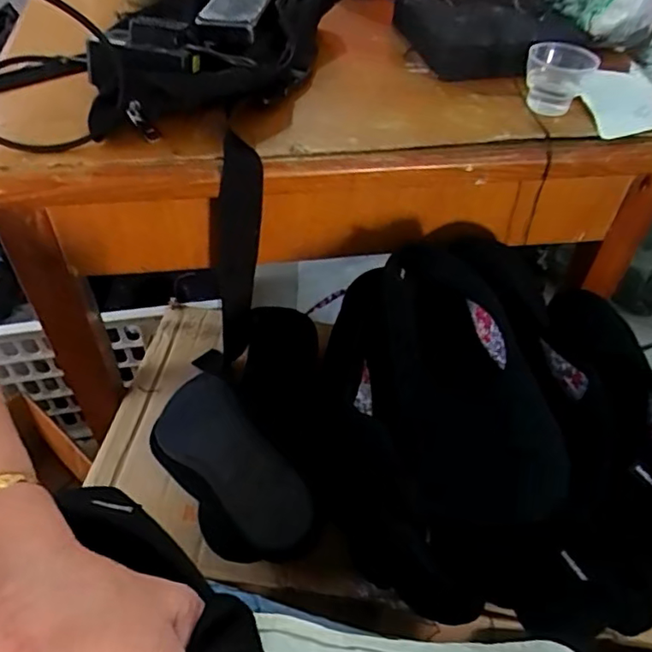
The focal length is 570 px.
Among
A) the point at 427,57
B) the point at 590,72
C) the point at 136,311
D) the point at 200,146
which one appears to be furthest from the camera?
the point at 136,311

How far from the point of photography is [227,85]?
438 mm

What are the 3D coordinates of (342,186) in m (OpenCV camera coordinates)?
(0.013, -0.109, 0.450)

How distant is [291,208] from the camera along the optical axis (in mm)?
463

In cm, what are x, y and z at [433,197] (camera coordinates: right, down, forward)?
(9.1, -10.9, 48.5)

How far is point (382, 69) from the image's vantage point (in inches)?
21.23

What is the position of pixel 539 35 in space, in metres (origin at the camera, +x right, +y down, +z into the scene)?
(0.185, -0.252, 0.498)

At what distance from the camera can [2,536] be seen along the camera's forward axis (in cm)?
24.8

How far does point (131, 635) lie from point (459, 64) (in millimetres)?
519

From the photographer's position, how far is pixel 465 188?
47.9cm

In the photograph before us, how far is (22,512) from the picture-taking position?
257mm

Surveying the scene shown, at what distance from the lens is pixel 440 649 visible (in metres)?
0.347

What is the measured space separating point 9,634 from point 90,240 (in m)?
0.318

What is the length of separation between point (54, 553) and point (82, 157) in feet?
0.932

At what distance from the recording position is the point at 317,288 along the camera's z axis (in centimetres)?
115.0

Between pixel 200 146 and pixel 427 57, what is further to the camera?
pixel 427 57

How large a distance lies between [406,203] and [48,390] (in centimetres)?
34.8

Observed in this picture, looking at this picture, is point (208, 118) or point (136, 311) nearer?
point (208, 118)

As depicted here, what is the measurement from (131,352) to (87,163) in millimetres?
419

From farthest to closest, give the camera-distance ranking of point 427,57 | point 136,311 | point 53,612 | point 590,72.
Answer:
point 136,311 > point 427,57 > point 590,72 > point 53,612

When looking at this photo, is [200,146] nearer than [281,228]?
Yes

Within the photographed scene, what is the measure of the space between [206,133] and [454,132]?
0.653 feet

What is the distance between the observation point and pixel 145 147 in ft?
1.413
